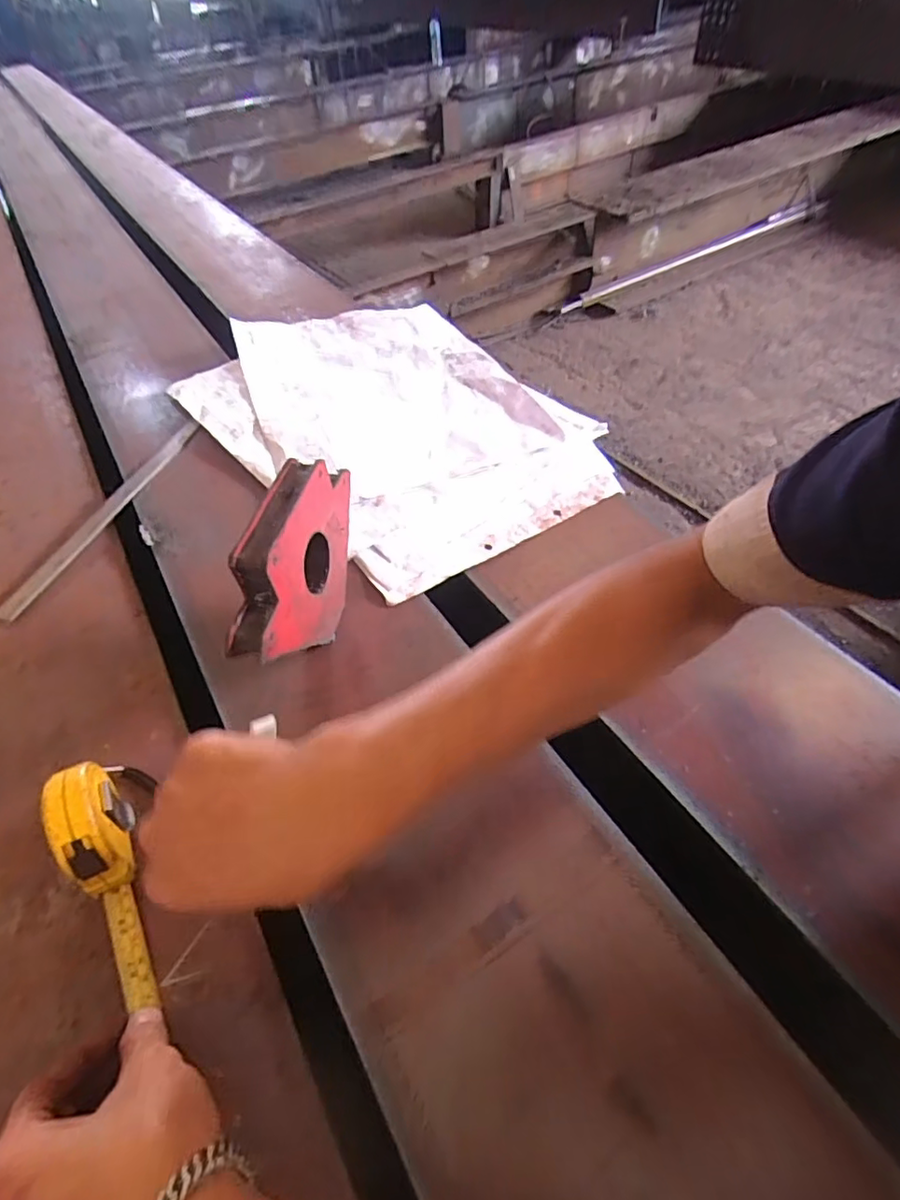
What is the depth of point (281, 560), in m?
0.397
